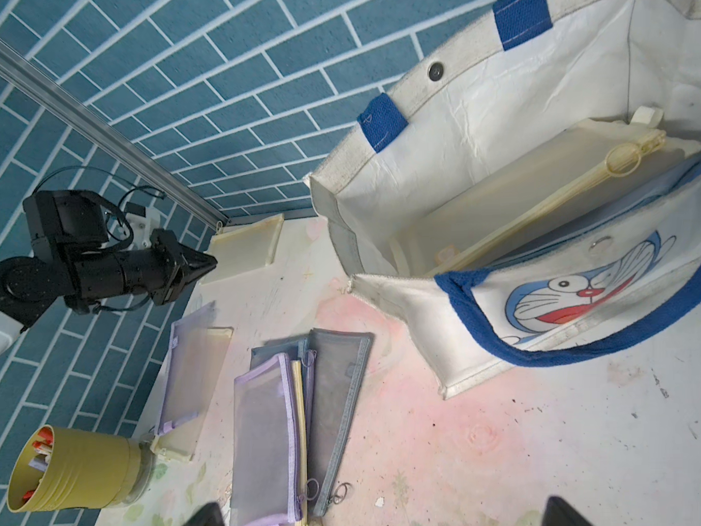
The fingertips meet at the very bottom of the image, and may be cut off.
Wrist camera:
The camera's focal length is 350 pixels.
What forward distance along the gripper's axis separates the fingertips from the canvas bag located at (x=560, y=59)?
That'd be 30.5 centimeters.
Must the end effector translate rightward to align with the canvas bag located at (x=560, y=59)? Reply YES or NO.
YES
